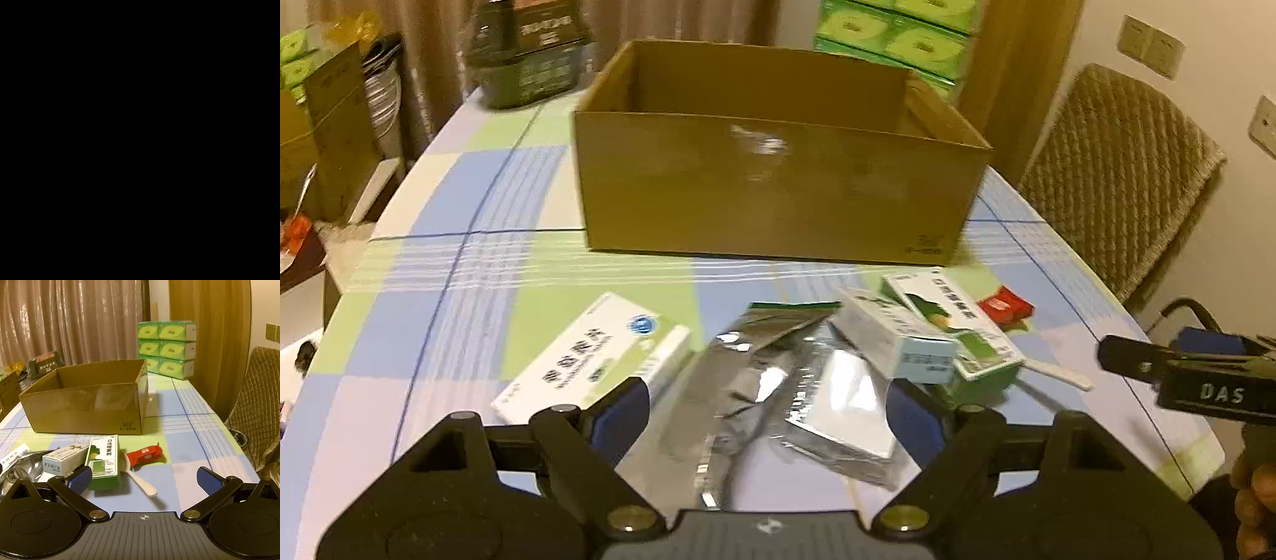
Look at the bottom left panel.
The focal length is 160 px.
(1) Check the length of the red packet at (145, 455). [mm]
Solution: 64 millimeters.
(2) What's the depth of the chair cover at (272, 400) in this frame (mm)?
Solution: 556 millimeters.
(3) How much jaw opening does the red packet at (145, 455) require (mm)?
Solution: 29 millimeters.
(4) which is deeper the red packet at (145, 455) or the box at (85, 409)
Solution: The box.
